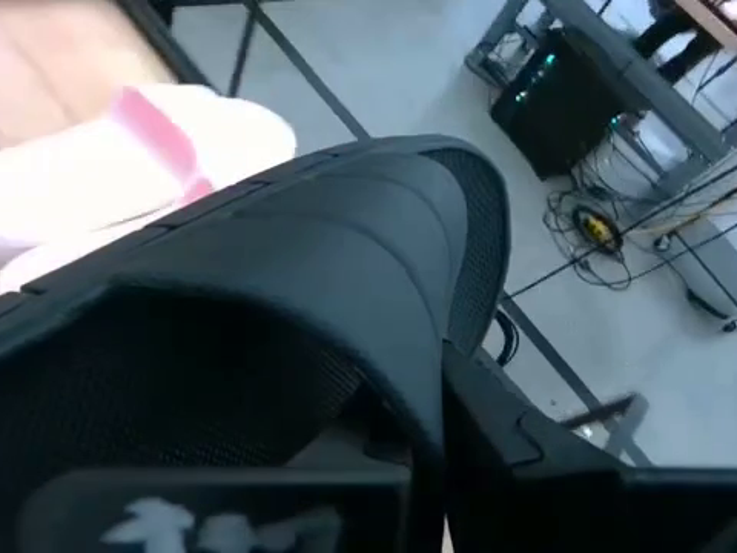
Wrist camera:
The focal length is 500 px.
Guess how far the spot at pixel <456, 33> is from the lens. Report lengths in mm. 2751 mm.
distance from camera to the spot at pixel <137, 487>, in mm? Somewhere near 34 mm.
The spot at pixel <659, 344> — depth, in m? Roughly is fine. The depth is 2.08 m.
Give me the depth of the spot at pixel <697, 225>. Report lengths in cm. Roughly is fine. I'd say 249 cm.
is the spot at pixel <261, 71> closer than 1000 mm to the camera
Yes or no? no
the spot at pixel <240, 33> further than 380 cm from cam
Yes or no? no
